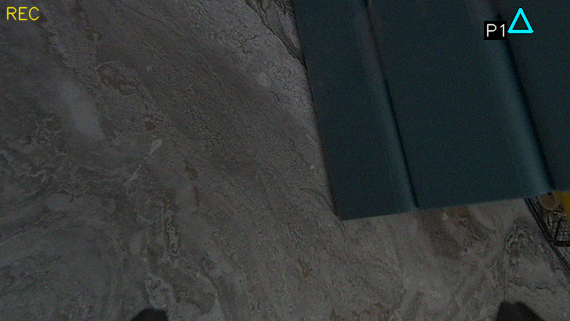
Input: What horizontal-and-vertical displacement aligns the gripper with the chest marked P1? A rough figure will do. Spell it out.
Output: Right: eight centimetres / up: five centimetres
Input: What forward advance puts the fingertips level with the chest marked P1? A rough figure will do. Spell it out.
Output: Nine centimetres
